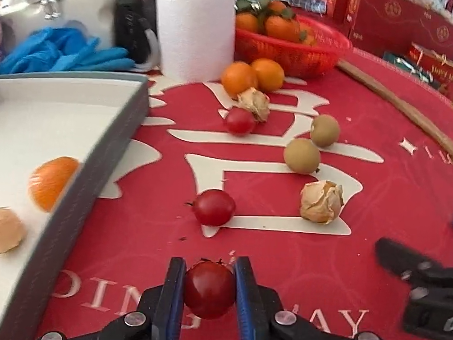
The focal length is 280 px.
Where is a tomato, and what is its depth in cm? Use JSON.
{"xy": [208, 280], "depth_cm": 10.7}
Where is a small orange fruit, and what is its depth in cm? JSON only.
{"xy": [48, 180], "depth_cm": 13.8}
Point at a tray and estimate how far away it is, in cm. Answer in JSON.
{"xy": [18, 123], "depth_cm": 21.9}
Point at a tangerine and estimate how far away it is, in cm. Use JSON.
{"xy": [238, 76], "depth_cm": 22.7}
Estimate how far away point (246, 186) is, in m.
0.183
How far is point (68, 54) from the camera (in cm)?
25.8
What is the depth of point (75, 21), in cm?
24.4
